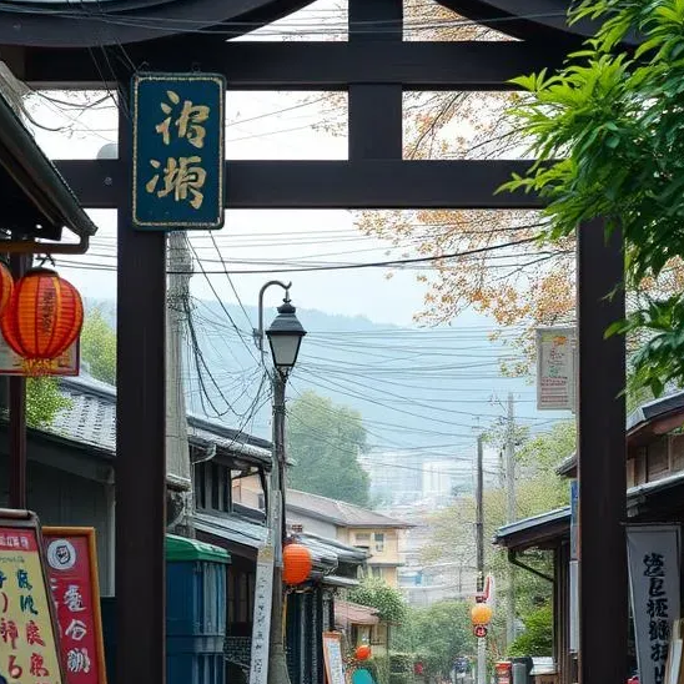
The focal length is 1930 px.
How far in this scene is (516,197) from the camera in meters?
18.0

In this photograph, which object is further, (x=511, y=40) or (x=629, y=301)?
(x=629, y=301)

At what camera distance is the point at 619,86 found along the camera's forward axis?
1157cm

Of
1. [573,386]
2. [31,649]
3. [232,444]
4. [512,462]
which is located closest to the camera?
[31,649]

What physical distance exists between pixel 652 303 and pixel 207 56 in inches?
287

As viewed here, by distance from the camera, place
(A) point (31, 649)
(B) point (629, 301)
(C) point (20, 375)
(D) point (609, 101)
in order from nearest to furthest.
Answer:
(D) point (609, 101) → (A) point (31, 649) → (C) point (20, 375) → (B) point (629, 301)

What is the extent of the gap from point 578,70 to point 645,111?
0.55m

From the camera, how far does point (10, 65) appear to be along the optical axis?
59.4 ft

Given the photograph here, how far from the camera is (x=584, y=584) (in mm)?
17706

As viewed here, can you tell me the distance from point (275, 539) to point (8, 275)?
18208 millimetres

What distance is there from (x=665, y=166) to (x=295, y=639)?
36335 mm

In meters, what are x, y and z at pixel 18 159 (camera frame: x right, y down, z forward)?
(-1.99, -1.13, 11.96)

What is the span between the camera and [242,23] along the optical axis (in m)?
17.7

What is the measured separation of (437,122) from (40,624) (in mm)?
15168

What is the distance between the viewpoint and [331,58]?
58.1ft

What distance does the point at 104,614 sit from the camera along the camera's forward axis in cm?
2121

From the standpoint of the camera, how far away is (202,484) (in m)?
43.5

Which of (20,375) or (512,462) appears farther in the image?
(512,462)

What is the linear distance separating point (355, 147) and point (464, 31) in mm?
5638

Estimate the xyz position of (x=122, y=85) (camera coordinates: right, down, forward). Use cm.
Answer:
(-201, -235, 1779)

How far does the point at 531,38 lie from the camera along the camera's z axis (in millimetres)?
18021

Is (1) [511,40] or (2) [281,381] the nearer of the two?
(1) [511,40]

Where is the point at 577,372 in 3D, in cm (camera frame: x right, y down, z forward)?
(219, 28, 1799)
